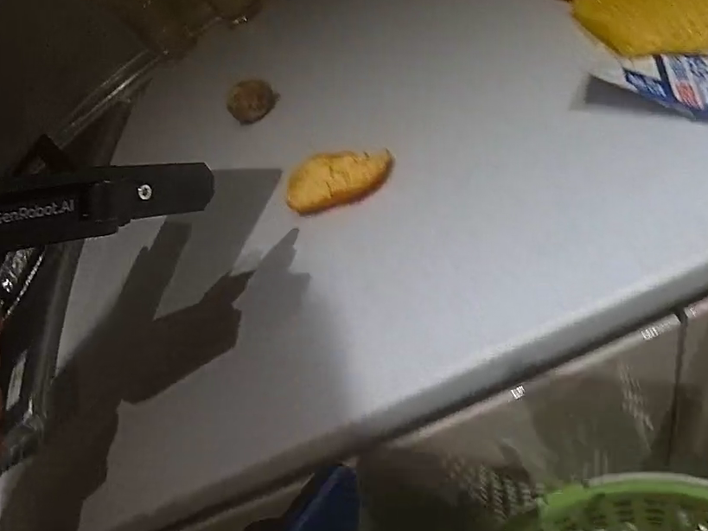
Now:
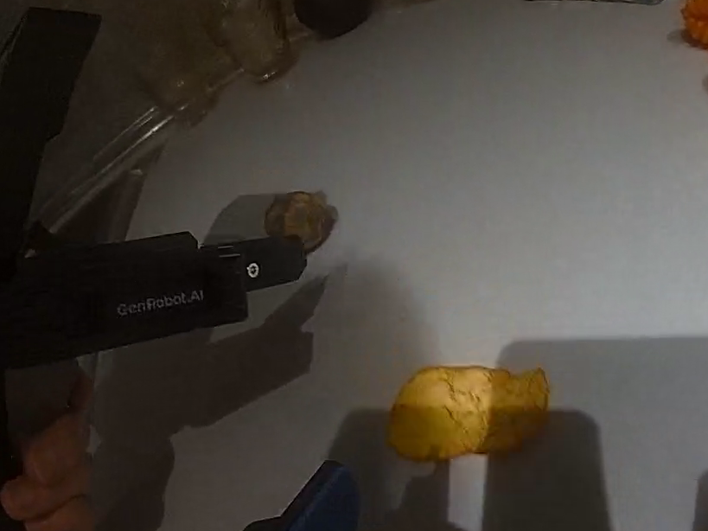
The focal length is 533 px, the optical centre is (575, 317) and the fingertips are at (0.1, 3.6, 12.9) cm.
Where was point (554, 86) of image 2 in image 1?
[442, 3]
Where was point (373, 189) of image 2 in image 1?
[307, 86]
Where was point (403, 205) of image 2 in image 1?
[324, 89]
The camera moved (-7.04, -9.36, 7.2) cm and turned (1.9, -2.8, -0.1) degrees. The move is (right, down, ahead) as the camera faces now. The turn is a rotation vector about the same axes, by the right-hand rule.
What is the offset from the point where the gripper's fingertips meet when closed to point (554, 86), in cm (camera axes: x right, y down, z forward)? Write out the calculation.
Match in image 1: (442, 3)
Lens distortion: too large to triangulate
Depth by eye ≈ 28.0 cm
Right of the camera ≈ -1.2 cm
Down from the camera ≈ -13.0 cm
Offset = (right, down, depth) − fingertips = (-1.2, -13.0, 28.0) − (0.1, 3.6, 12.9) = (-1.3, -16.6, 15.1) cm
Is that point where the fingertips would close? no
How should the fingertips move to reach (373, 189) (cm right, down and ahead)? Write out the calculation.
Match in image 1: (307, 86)
Lens distortion: too large to triangulate
Depth by eye ≈ 26.3 cm
Right of the camera ≈ -10.7 cm
Down from the camera ≈ -6.8 cm
Offset = (right, down, depth) − fingertips = (-10.7, -6.8, 26.3) − (0.1, 3.6, 12.9) = (-10.8, -10.4, 13.4) cm
Is that point where the fingertips would close? no
